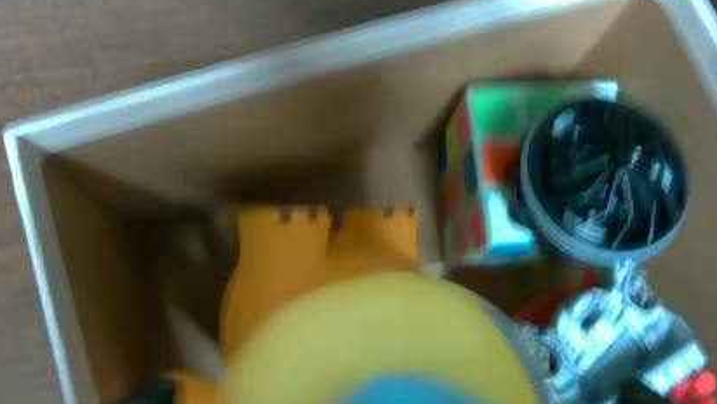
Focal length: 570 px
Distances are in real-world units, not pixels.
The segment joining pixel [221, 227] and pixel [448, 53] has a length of 5 inches.
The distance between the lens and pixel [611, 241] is 6 inches.
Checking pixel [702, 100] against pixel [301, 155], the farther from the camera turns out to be pixel [301, 155].
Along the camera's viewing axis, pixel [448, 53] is 6 inches out.
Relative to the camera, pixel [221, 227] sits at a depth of 9 inches.
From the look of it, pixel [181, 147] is 6 inches from the camera.
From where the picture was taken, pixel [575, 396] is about 7 inches away.
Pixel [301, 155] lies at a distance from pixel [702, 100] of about 5 inches.
